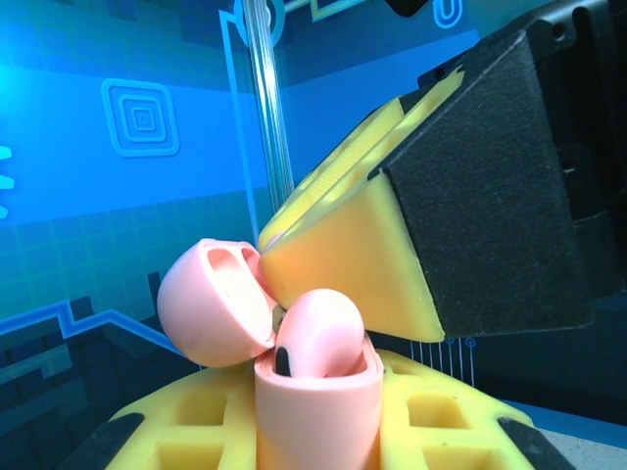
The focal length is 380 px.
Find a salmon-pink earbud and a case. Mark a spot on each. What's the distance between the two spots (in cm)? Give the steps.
Salmon-pink earbud: pixel (318, 334), depth ≈ 6.1 cm
Case: pixel (318, 412), depth ≈ 5.3 cm
Difference across the image ≈ 0.9 cm
Depth difference = 6.1 - 5.3 = 0.8 cm
Straight-line distance = sqrt(difference across the image^2 + depth difference^2) = sqrt(0.9^2 + 0.8^2) = 1.2 cm
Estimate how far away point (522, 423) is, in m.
0.061
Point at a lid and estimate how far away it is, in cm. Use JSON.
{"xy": [211, 305], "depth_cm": 6.1}
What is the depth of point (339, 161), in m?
0.118
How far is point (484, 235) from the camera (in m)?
0.070
